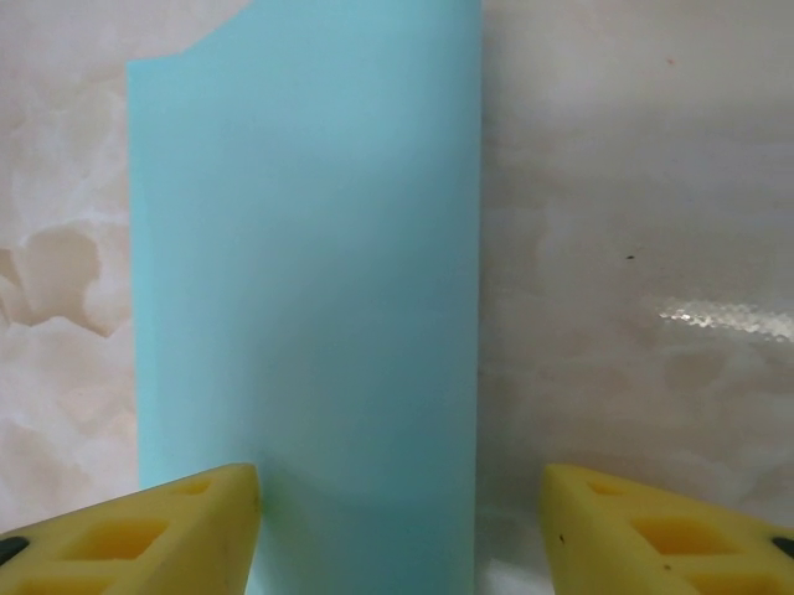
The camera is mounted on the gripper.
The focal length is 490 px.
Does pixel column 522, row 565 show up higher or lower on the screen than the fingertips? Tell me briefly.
Pixel column 522, row 565 is lower in the image.

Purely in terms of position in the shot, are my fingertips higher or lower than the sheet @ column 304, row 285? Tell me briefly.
In the shot, the fingertips appear lower than the sheet @ column 304, row 285.

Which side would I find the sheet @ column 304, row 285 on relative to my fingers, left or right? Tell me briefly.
Easy: left.

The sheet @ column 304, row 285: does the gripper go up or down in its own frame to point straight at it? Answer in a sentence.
Move up.

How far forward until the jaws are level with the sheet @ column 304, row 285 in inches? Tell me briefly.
About 0.9 in.

